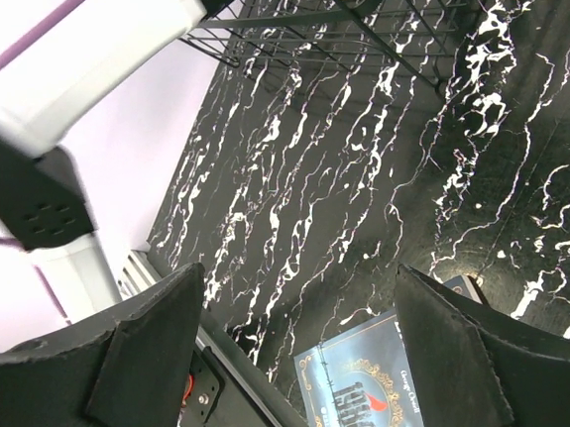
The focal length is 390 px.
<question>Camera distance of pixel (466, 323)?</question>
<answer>Around 8.4cm</answer>
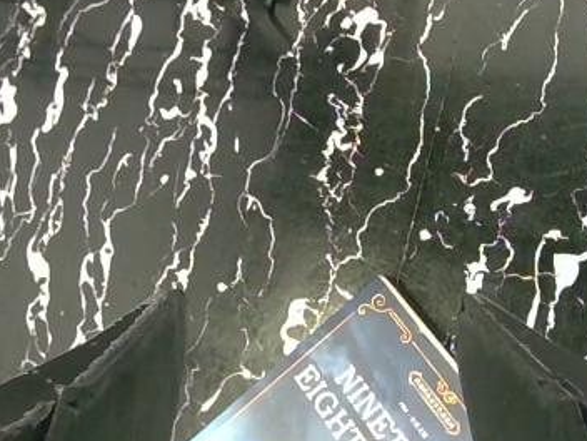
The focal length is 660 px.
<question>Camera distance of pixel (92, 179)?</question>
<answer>Around 48.6cm</answer>
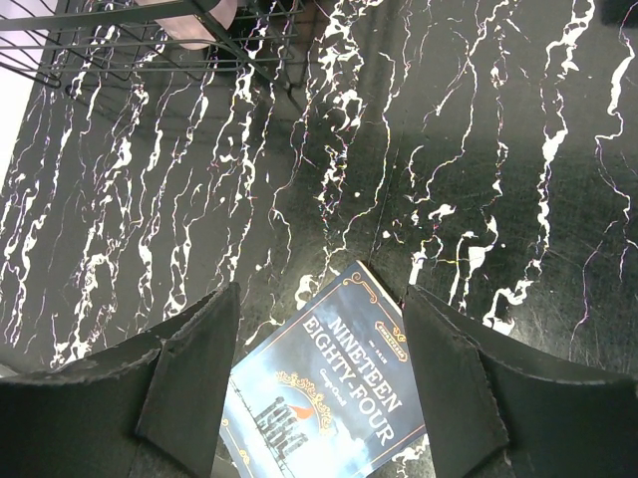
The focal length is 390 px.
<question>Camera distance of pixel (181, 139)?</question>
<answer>Around 46.8cm</answer>
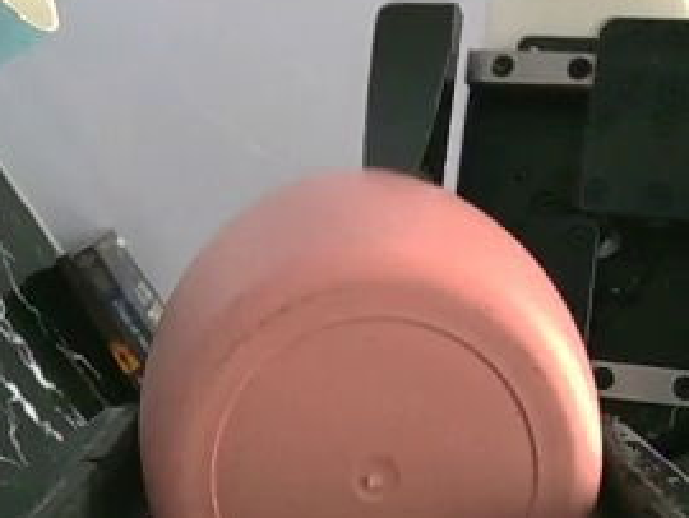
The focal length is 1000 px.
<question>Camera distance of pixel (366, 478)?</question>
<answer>Around 11.3cm</answer>
